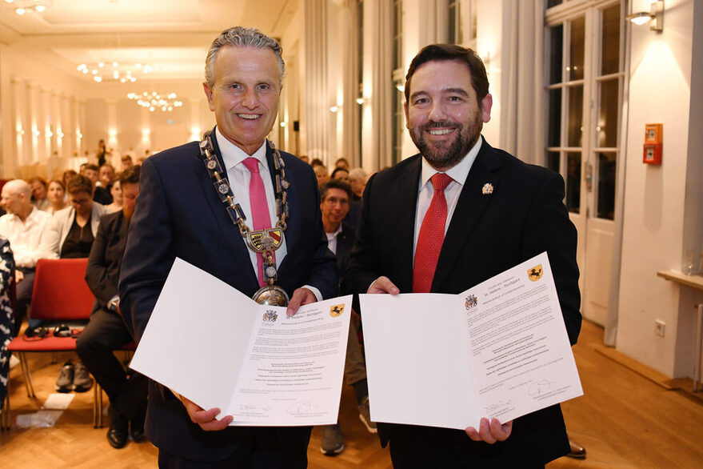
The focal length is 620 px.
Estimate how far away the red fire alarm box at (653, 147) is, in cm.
452.7
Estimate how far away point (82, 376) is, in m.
4.62
